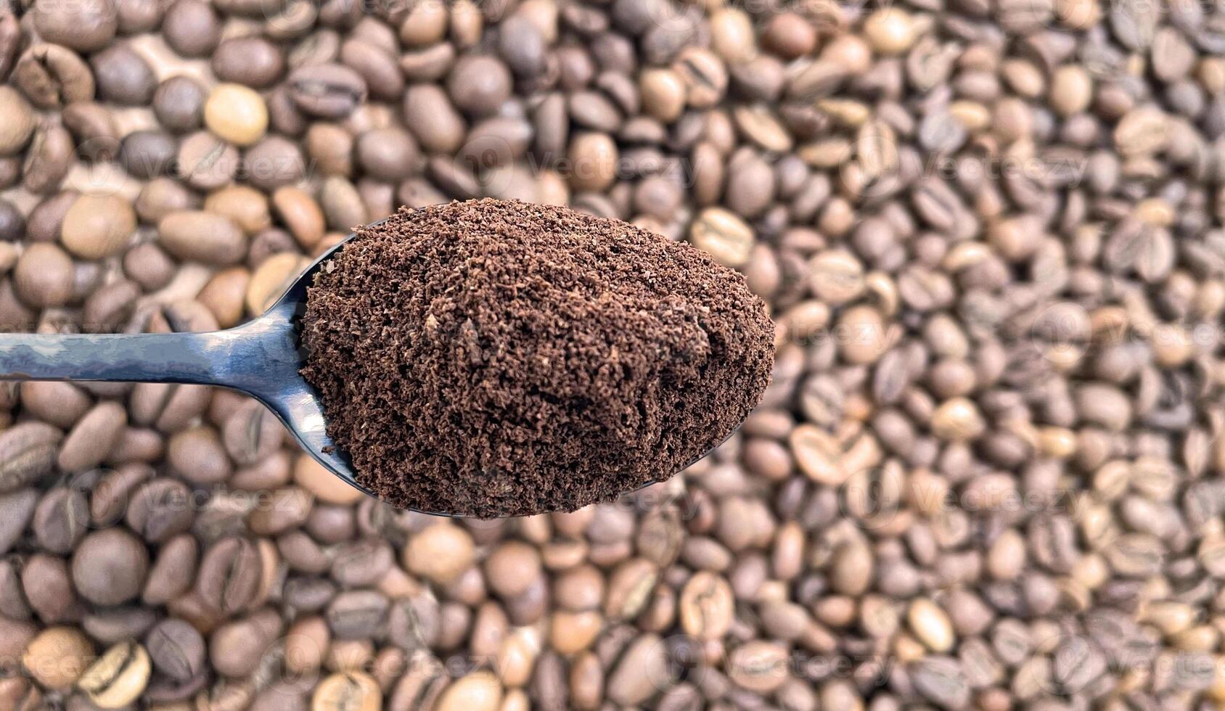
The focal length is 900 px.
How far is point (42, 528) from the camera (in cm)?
10.6
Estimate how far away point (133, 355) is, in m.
0.079
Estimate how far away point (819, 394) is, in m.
0.129
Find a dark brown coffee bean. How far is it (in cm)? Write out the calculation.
Pixel: (53, 76)
Opposite edges: (14, 67), (93, 87)
Size in the image = sqrt((93 - 14)^2 + (87 - 67)^2) = 81 px
Real size ≈ 1.0 cm
Distance from the camera = focal length * real size / size in the image = 900 * 1.0 / 81 = 11.1 cm
